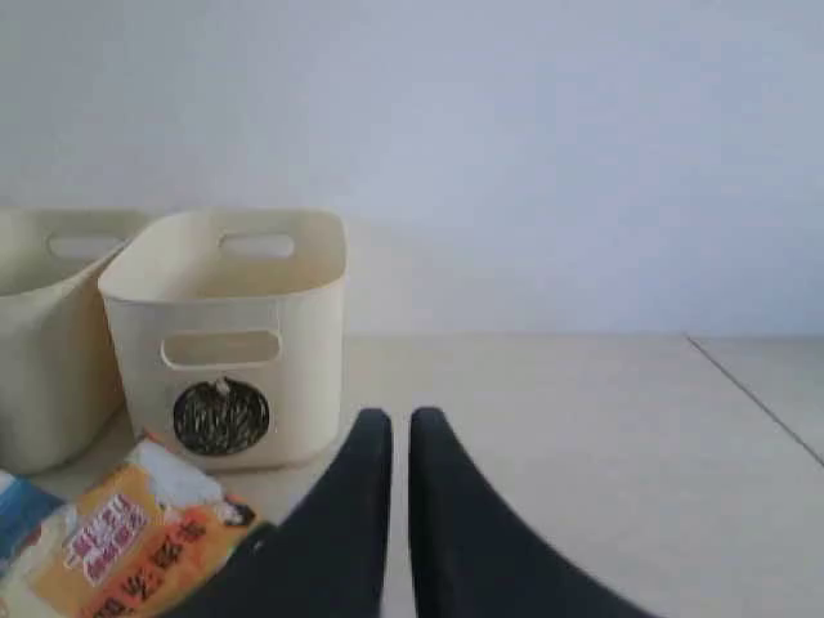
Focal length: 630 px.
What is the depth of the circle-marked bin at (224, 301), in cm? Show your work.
Physical size ≈ 15.8 cm
Edge pixels: (113, 339), (341, 339)
Size in the image = 341 - 113 = 228 px
Depth = focal length · physical size / size in the image = 630 · 15.8 / 228 = 43.7 cm
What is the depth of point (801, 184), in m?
0.645
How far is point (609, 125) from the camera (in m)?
0.618
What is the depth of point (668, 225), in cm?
65.9
